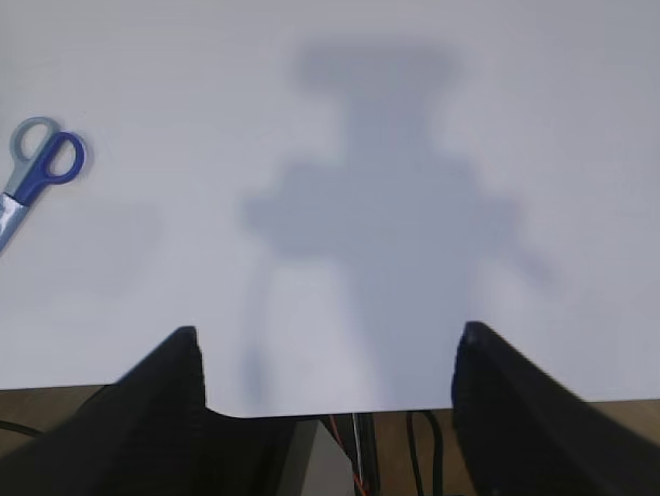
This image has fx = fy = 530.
Q: Is it the case that pixel (36, 465) is closer to the camera than pixel (182, 257)?
A: yep
Q: Is pixel (197, 143) more distant from the camera than 7 inches?
A: yep
Q: Give the depth of pixel (322, 256) relative to the camera. Answer in inches. A rough figure will do.
A: 13
Q: Need depth of pixel (443, 304) from the camera. Answer in inches. A rough figure will do.
A: 13
Q: How far does the camera sit from pixel (159, 8), in inches? A rough figure will do.
A: 14
